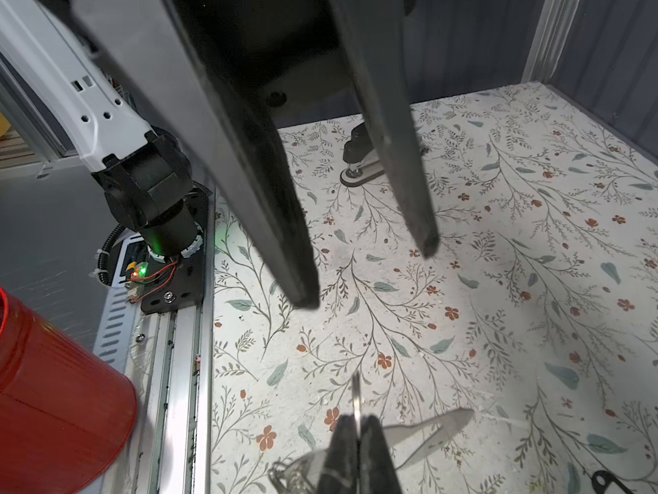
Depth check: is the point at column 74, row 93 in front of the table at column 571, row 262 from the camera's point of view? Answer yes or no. yes
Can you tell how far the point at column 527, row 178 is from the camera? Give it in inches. 20.1 inches
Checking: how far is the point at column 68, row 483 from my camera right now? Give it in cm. 30.1 centimeters
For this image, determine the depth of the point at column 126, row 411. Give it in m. 0.336 meters
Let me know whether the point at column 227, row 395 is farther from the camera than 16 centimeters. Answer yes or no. yes
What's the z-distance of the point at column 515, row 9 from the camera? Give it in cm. 65.1 centimeters
